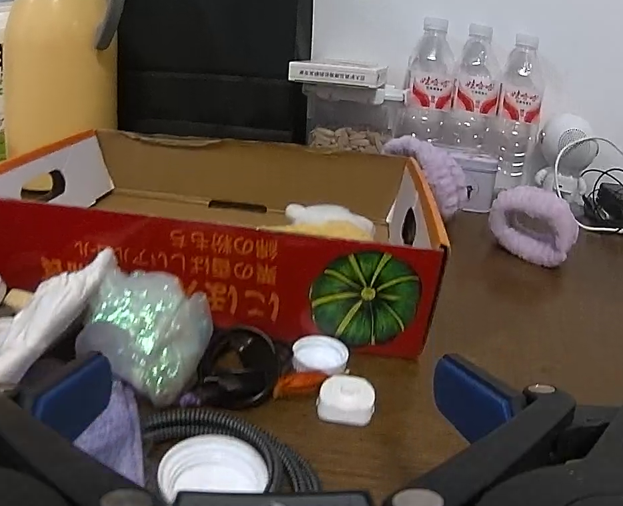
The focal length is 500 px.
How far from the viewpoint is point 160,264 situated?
0.266 m

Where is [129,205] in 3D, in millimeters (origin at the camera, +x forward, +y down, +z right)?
(468, -47, -180)

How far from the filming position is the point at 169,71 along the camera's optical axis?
57.8 cm

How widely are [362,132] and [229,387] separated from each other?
405 mm

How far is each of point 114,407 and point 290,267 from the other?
114 millimetres

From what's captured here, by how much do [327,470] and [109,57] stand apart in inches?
18.95

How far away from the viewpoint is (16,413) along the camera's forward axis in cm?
7.3

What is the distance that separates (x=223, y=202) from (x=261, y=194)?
0.139 ft

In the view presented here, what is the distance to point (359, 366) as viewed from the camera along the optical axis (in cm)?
26.5

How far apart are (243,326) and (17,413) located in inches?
7.36

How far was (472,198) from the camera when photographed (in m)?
0.553

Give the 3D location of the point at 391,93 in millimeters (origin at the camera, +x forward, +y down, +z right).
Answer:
(522, -174, 89)

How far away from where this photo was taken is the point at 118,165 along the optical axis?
481 millimetres

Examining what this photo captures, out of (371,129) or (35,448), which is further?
(371,129)

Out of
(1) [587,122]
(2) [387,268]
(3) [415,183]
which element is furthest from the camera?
(1) [587,122]

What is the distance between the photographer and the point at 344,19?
0.622m

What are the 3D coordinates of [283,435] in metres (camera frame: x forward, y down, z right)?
(0.212, 0.082, -0.012)

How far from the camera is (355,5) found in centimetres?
61.2

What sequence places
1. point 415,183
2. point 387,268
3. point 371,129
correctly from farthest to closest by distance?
1. point 371,129
2. point 415,183
3. point 387,268

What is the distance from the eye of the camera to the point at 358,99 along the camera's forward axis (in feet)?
1.720

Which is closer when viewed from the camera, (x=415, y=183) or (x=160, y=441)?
(x=160, y=441)

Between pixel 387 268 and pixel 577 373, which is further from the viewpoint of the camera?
pixel 577 373

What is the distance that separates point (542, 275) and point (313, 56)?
0.426 m
